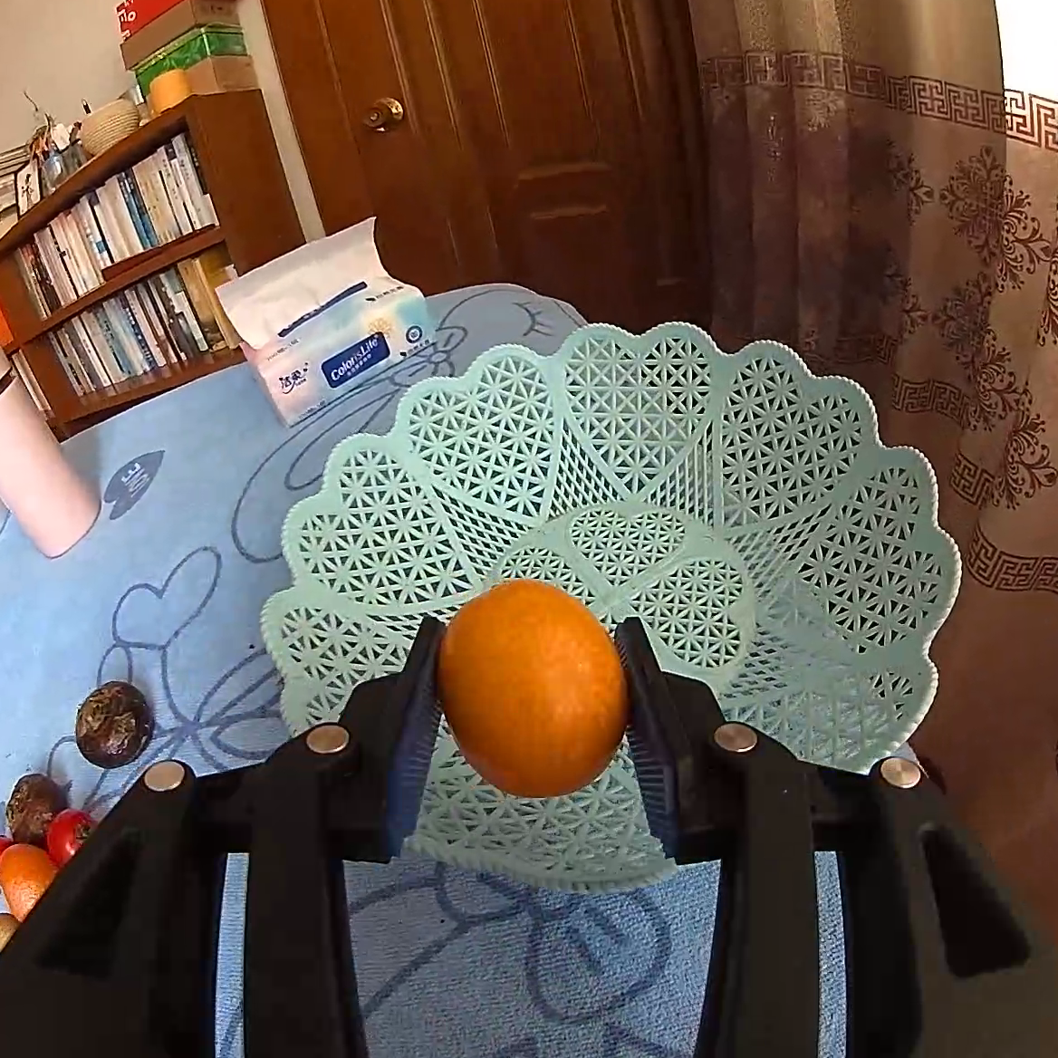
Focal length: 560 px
Tapping the teal basket at (731, 500) on its right edge sends it which way, toward the centre or away from the centre of the image?
A: away from the centre B: toward the centre
B
Hooking the teal basket at (731, 500) and towing it rightward across the picture would take it which way, away from the centre or toward the centre?
A: toward the centre B: away from the centre
B
